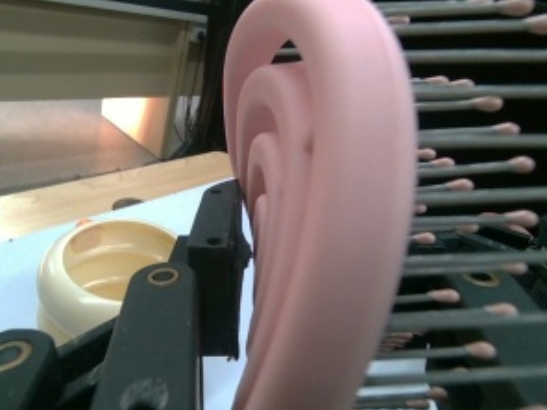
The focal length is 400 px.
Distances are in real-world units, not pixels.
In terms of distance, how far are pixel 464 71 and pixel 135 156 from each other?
1443 millimetres

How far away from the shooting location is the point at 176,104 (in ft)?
6.062

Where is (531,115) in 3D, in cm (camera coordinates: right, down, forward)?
(64.7, -22.5, 103.4)

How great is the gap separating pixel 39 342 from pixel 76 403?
0.036ft

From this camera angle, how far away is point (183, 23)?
5.559 feet

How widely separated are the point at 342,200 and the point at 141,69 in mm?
1825

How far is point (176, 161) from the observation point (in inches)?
24.51

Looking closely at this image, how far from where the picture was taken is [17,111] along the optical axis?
6.464 ft

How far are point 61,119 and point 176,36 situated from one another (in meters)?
0.819

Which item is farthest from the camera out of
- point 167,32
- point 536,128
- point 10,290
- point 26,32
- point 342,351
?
point 167,32

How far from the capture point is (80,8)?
1.386 m

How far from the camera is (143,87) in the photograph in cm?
173.2

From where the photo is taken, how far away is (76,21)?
1.401 m

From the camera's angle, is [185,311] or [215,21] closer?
[185,311]

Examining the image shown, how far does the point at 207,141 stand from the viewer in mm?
1588

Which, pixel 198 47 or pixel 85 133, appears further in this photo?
pixel 85 133

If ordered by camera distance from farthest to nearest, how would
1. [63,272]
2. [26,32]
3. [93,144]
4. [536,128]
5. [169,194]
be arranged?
[93,144] > [26,32] > [536,128] > [169,194] > [63,272]

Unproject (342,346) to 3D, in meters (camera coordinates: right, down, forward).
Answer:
(0.008, 0.016, 0.046)

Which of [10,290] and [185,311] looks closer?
[185,311]

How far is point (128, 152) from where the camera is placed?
1.931 metres

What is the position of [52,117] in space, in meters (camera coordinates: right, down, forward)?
(-1.152, -0.458, 2.034)

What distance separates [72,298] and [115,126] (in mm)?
2096

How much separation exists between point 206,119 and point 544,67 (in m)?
1.067
